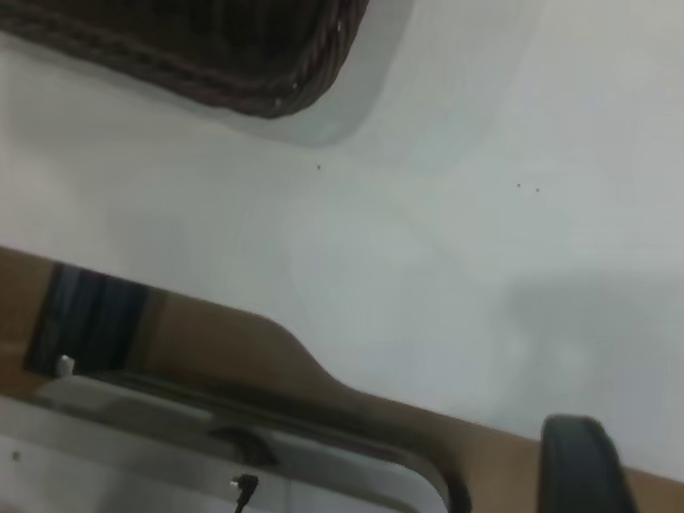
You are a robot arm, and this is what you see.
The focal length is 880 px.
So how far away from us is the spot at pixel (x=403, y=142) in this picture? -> around 46.3 cm
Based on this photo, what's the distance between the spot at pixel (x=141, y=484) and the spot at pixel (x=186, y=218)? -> around 40.4 cm
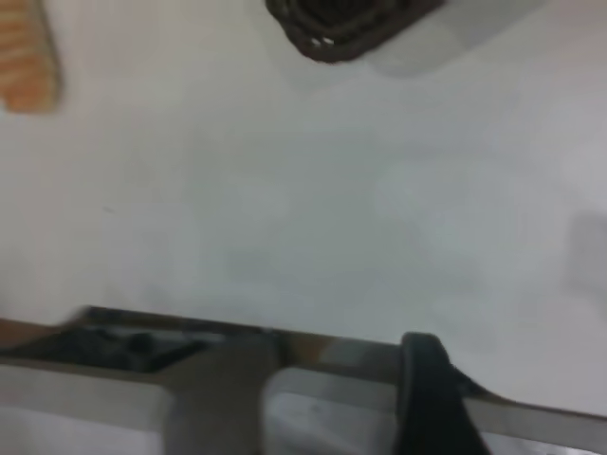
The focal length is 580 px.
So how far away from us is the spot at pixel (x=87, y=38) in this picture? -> around 48.1 cm
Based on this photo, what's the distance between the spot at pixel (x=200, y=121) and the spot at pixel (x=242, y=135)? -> around 3.9 cm
